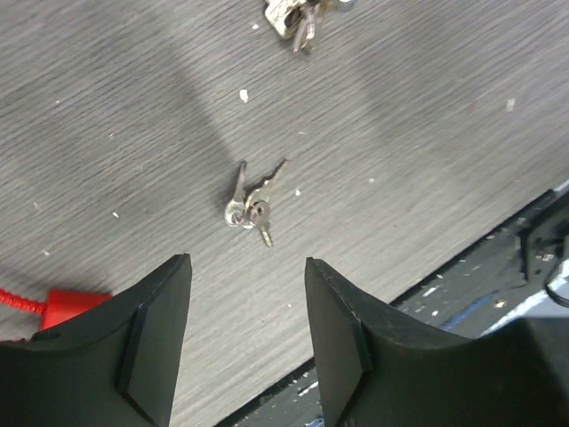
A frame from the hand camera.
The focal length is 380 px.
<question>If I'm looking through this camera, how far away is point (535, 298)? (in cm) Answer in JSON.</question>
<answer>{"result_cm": 38.9}</answer>
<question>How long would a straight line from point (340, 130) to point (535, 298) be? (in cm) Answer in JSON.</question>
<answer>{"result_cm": 30.6}</answer>
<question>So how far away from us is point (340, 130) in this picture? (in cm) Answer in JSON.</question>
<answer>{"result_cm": 20.9}</answer>
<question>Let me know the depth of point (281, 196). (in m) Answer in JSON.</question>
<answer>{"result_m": 0.209}</answer>
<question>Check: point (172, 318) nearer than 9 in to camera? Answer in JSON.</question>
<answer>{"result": true}</answer>
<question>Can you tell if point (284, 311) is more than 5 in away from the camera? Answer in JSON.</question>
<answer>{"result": true}</answer>
